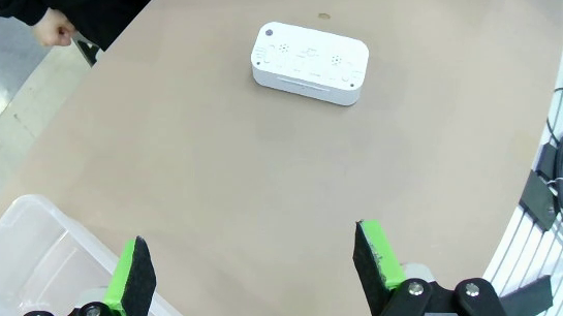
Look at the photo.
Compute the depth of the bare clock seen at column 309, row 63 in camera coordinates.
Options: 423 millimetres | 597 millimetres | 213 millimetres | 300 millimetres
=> 423 millimetres
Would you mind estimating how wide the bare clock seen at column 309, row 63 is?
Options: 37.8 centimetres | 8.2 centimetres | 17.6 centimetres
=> 8.2 centimetres
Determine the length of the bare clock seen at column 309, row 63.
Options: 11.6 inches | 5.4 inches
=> 5.4 inches
